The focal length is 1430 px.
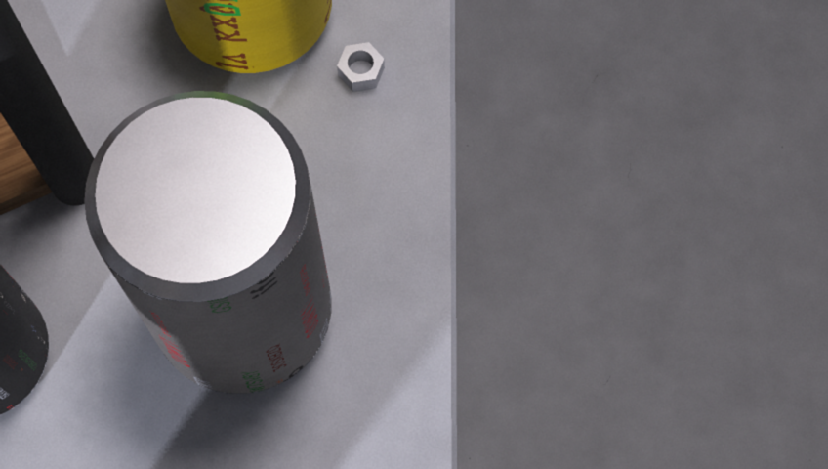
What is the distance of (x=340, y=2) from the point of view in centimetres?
57.2

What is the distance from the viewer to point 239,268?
15.96 inches

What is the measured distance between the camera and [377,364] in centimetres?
52.1

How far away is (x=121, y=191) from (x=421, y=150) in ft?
0.536

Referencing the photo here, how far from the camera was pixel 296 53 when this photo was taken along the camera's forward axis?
0.552 m

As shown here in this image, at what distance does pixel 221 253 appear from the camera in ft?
1.335

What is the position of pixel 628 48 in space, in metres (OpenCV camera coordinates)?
(0.240, -0.208, 1.597)

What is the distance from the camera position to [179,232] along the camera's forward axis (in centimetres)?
40.9

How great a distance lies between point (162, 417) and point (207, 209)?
0.428 ft

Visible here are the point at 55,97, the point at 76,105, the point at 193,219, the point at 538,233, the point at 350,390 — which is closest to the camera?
the point at 193,219

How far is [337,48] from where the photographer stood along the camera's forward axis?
1.854ft

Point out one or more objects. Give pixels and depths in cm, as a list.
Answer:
- can (214, 237): 40.9 cm

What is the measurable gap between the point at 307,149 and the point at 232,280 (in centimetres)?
15.2

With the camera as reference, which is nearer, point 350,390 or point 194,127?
point 194,127

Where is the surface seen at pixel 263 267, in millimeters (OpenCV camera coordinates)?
(-43, 9, 408)

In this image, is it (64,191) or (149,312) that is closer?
(149,312)

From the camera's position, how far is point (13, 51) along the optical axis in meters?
0.431

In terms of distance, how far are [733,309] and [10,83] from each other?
115.4 cm
